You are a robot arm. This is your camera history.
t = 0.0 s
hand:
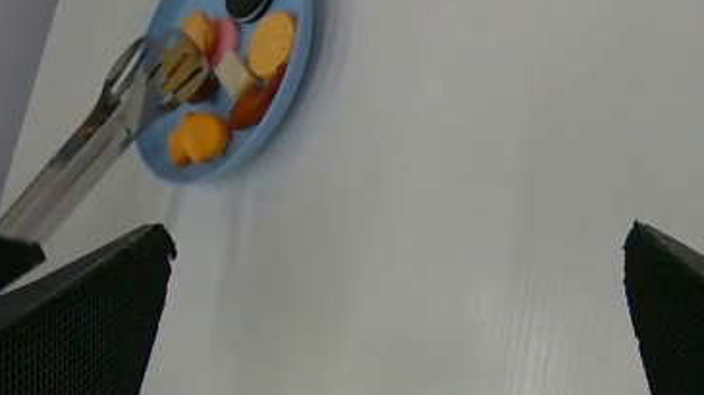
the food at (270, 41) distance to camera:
51.8 cm
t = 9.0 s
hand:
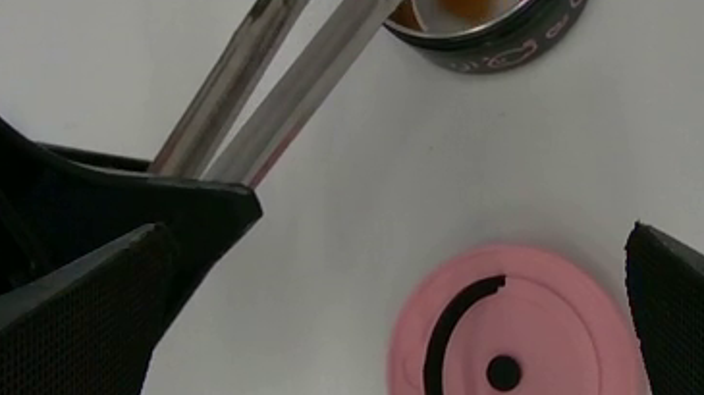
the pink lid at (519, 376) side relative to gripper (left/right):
Right
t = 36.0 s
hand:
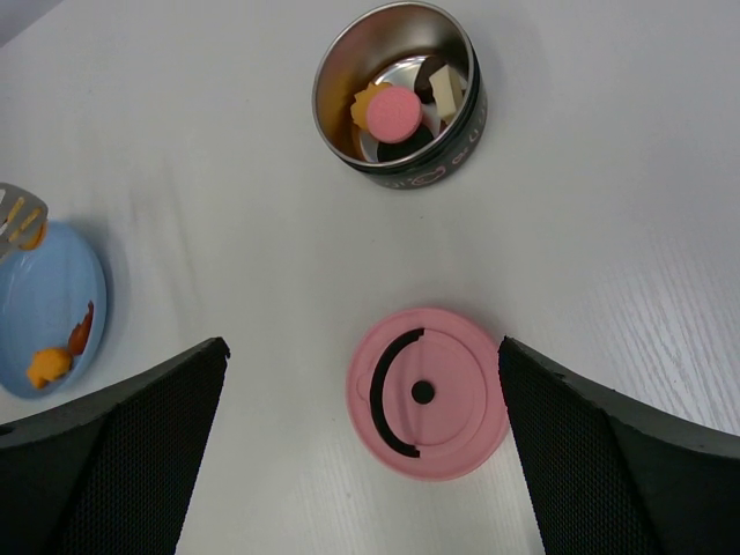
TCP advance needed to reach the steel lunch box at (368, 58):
27.4 cm
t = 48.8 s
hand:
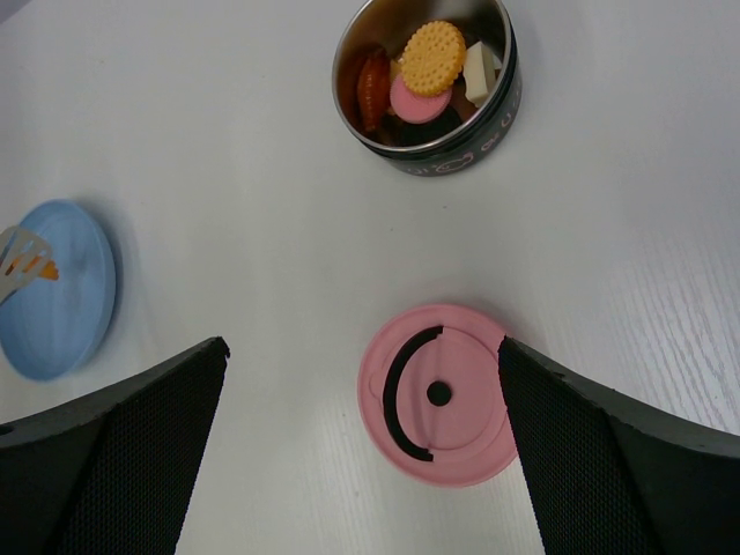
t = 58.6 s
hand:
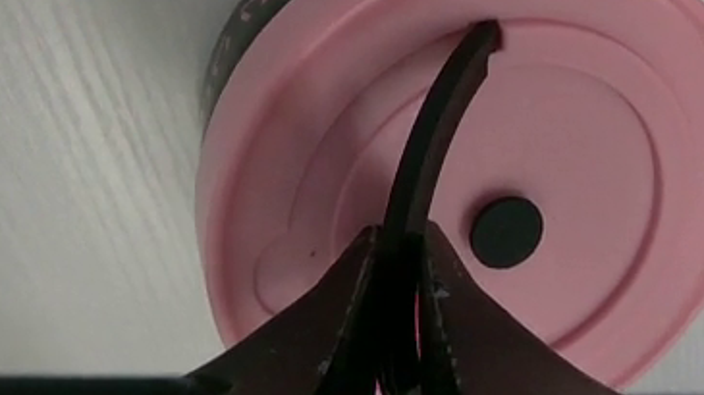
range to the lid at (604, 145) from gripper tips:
5.2 cm
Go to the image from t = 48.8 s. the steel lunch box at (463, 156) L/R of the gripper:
Right
